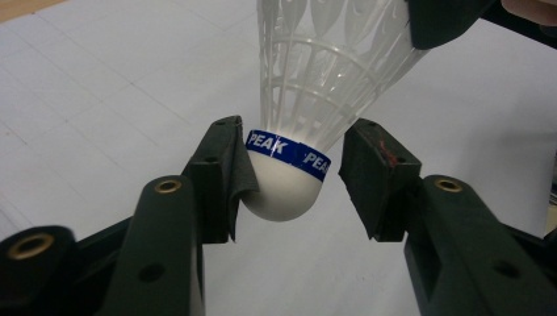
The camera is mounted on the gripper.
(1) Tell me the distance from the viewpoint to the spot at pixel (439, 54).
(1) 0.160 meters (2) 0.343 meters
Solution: 2
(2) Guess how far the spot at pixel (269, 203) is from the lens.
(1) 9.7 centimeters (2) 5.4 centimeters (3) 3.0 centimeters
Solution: 1
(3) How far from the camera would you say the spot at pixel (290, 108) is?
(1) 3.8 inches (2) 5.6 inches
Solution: 1
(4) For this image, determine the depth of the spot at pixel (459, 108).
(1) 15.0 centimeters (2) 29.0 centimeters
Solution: 2
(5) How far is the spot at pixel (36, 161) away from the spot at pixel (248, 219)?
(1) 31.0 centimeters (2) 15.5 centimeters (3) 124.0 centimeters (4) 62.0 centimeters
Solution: 2
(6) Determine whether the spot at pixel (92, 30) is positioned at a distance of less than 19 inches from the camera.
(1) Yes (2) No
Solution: 1
